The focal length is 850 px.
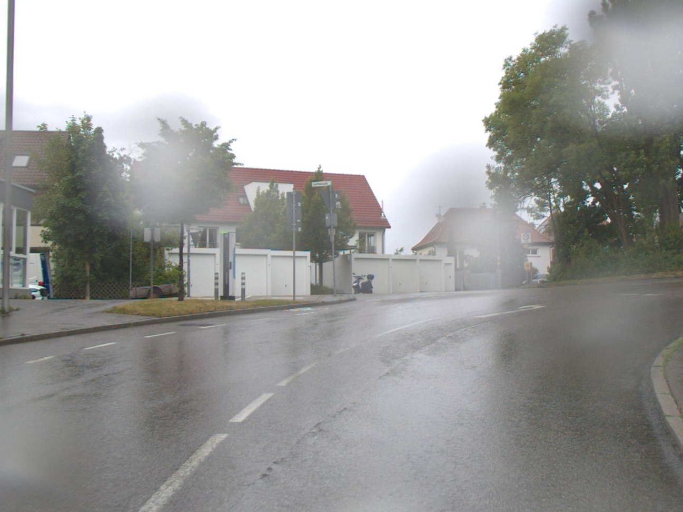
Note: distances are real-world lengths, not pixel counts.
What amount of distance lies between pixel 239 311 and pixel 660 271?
24935 millimetres

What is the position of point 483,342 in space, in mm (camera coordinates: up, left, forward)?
(-1294, -2228, 13287)

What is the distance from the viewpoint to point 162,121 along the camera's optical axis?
73.2ft

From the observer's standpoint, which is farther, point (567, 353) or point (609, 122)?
point (609, 122)

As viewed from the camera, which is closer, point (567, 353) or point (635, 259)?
point (567, 353)

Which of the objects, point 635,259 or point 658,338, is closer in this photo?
point 658,338

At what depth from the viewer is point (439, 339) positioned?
13.7m

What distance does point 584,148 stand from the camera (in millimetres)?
40298

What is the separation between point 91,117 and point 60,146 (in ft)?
6.84

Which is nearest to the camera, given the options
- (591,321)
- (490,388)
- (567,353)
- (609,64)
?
(490,388)

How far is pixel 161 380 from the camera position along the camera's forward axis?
377 inches

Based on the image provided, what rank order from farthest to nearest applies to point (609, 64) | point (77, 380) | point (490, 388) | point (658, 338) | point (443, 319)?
point (609, 64) → point (443, 319) → point (658, 338) → point (77, 380) → point (490, 388)

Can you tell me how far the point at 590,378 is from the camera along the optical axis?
9.43 metres

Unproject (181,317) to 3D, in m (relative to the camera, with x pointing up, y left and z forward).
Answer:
(-1.28, 3.49, 18.74)

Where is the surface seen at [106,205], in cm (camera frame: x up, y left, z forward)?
(216, 1058, 3843)

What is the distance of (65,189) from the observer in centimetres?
3918

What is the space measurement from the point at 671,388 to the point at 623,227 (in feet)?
126

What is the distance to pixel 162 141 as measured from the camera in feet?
71.6

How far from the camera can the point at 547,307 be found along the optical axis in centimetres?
1998

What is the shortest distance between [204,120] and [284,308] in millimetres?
5194

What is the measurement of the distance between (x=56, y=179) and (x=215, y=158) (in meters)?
24.7

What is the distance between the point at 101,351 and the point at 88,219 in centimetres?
2723

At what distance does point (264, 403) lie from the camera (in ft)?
26.2
